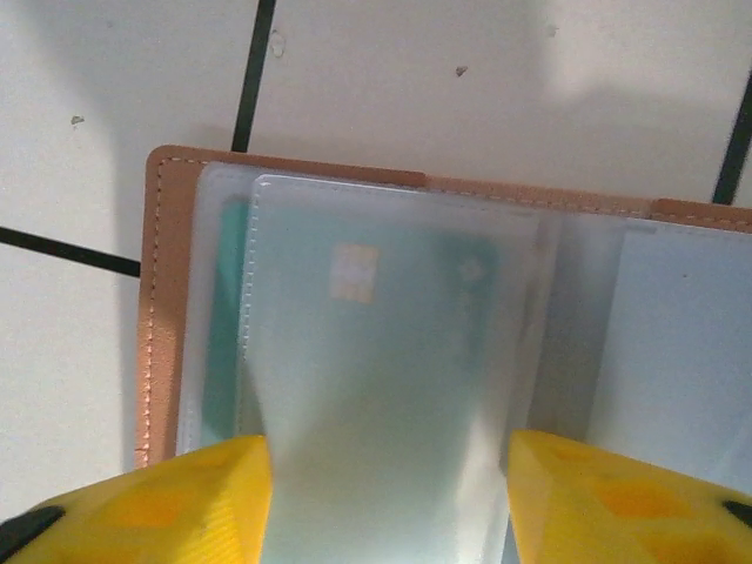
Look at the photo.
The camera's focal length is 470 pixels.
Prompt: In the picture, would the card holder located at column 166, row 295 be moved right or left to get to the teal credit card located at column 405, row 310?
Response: right

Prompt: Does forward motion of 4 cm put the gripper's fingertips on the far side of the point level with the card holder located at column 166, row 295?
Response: Yes.

